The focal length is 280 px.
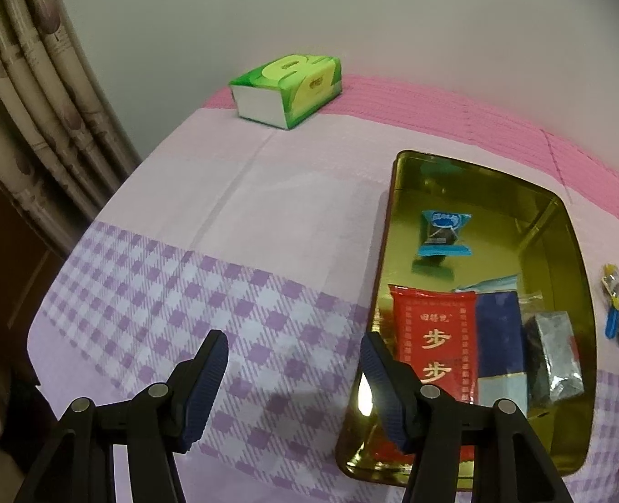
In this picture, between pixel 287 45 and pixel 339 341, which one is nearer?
pixel 339 341

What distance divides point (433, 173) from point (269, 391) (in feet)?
0.709

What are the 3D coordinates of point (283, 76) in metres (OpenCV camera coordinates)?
(-0.029, -0.216, 0.295)

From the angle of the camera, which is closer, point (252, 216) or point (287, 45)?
point (252, 216)

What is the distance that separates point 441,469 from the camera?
4.3cm

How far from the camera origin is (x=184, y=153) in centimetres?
32.5

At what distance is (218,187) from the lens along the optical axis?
0.908 ft

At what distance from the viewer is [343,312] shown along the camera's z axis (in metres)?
0.192

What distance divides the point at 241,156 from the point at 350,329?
0.228m

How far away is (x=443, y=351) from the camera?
0.139 metres

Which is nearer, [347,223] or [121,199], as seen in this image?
[347,223]

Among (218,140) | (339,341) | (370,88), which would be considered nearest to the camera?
(339,341)

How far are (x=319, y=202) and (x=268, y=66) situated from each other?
9.21 inches

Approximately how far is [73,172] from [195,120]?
575 mm

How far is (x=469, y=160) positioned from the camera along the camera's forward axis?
0.914ft

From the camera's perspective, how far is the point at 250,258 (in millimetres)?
223

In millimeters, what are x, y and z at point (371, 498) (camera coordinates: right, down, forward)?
(42, 151, 120)

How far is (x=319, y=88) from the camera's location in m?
0.330

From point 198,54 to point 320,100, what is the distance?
33.7 centimetres

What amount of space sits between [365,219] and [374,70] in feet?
1.058

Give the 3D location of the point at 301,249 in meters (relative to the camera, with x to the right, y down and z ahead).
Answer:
(-0.006, -0.001, 0.223)

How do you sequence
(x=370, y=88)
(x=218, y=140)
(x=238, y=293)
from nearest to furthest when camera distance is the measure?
(x=238, y=293)
(x=218, y=140)
(x=370, y=88)

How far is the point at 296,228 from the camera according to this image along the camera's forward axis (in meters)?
0.236
